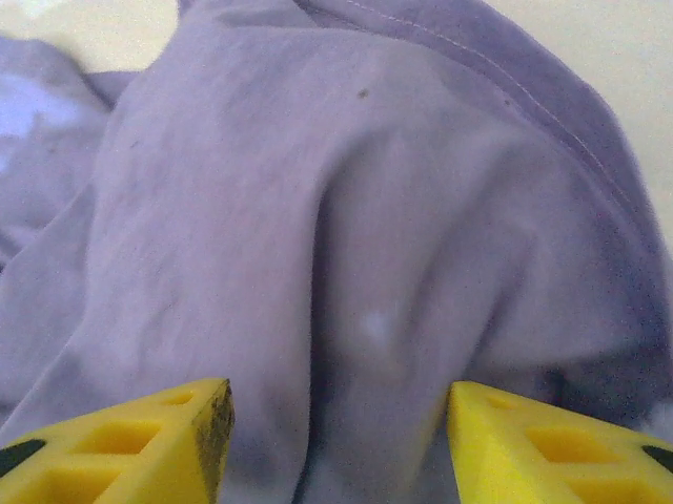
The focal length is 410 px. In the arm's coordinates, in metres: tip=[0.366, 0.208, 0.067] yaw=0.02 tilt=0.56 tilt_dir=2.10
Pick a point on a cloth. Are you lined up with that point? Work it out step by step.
Cloth: pixel (349, 207)
Going straight down, the gripper lands at: (340, 399)
Offset right in the picture ≈ 0.004 m
Offset up in the picture ≈ 0.043 m
Picture right, in the arm's axes = (cos(yaw), sin(yaw)) = (cos(0.02), sin(0.02)) = (1.000, 0.020)
Picture up, in the arm's axes = (-sin(yaw), cos(yaw)) = (-0.020, 1.000)
Move = offset right × picture right + offset up × picture up = 0.004 × (1.000, 0.020) + 0.043 × (-0.020, 1.000) = (0.003, 0.043) m
Target = tip + move = (0.366, 0.208) + (0.003, 0.043) = (0.369, 0.251) m
Distance to move = √(0.003² + 0.043²) = 0.043 m
Lined up (within 0.02 m)? 0.043 ≥ 0.02, so no
